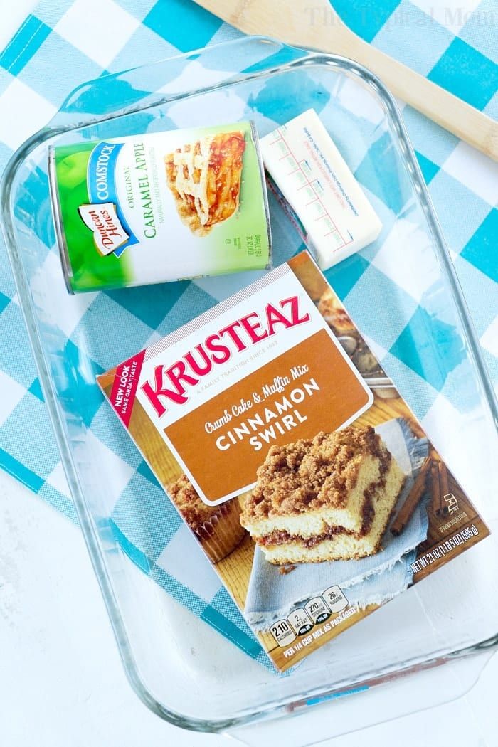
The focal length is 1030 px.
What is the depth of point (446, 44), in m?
0.595
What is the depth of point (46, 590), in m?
0.588
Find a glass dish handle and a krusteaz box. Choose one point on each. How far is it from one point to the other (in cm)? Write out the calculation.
Glass dish handle: pixel (171, 79), depth ≈ 58.8 cm
Krusteaz box: pixel (292, 461), depth ≈ 55.9 cm
Gap in the image plane ≈ 22.5 cm
Depth gap = 58.8 - 55.9 = 2.9 cm
Total distance = √(gap in the image plane² + depth gap²) = √(22.5² + 2.9²) = 22.7 cm
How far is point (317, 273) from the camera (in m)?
0.571
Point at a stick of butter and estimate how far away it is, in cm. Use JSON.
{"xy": [319, 190], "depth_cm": 56.1}
